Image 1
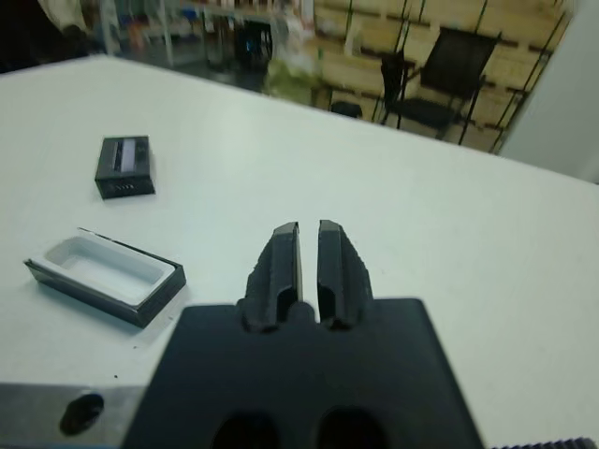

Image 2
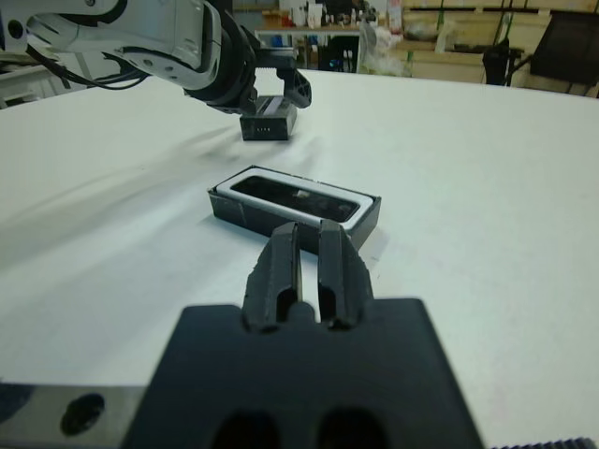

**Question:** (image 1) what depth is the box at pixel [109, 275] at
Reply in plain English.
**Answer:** Roughly 227 millimeters from the viewpoint.

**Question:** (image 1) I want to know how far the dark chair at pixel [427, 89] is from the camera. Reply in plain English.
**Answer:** About 2105 millimeters from the camera.

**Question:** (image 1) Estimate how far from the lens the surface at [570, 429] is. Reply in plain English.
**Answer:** Around 180 millimeters.

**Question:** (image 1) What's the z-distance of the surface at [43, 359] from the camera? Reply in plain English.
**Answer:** It's roughly 175 millimeters from the lens.

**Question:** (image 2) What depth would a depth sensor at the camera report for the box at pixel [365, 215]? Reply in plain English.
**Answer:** About 164 millimeters from the camera.

